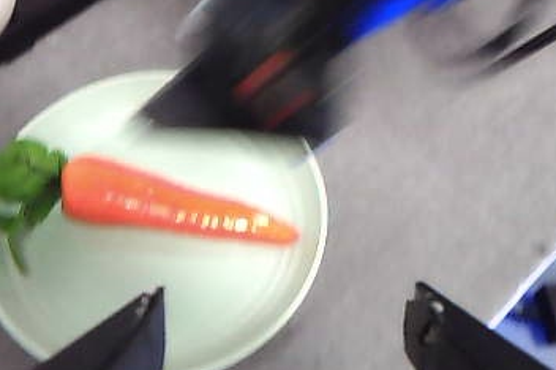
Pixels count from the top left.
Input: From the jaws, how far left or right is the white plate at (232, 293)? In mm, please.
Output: 33 mm to the left
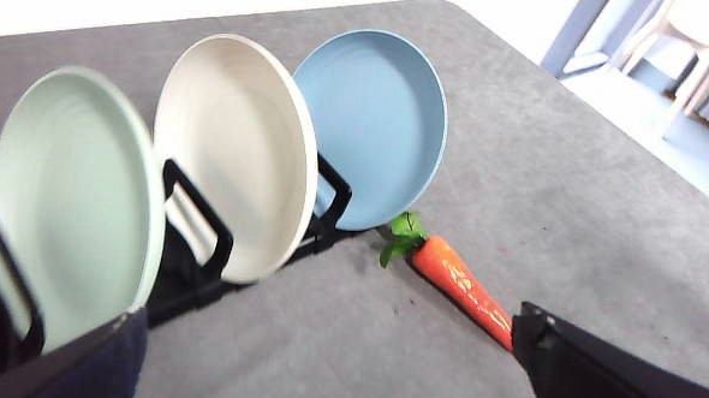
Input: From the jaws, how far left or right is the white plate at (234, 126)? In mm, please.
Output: 85 mm to the left
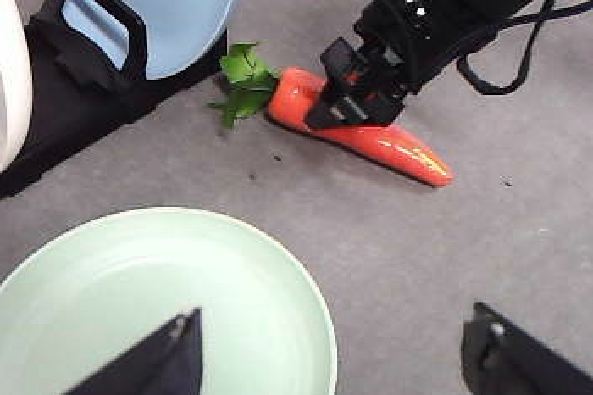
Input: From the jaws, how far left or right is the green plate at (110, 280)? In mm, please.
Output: 137 mm to the left
